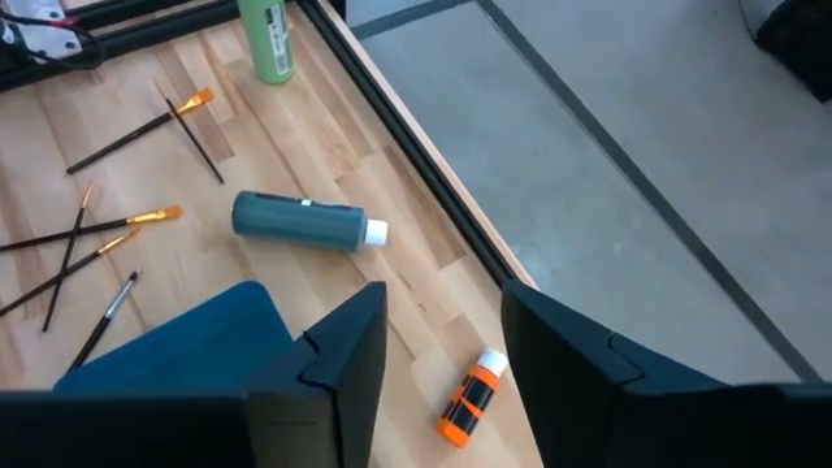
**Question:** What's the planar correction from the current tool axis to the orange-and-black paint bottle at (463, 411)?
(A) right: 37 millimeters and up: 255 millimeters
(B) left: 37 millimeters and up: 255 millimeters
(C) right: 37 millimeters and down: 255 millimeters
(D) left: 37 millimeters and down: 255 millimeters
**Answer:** C

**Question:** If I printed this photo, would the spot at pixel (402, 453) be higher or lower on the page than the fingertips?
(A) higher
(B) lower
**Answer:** B

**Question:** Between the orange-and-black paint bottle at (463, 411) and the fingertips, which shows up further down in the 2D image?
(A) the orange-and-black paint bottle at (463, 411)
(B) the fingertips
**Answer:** A

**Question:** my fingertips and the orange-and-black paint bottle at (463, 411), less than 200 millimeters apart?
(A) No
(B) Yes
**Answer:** A

